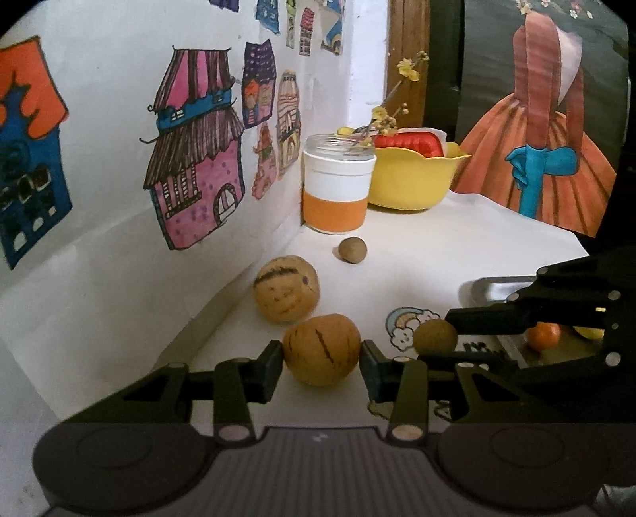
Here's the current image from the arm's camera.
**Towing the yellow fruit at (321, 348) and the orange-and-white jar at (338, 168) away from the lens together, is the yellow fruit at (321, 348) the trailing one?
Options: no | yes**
yes

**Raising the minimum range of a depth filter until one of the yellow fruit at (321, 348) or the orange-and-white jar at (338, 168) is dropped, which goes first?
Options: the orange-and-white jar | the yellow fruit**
the yellow fruit

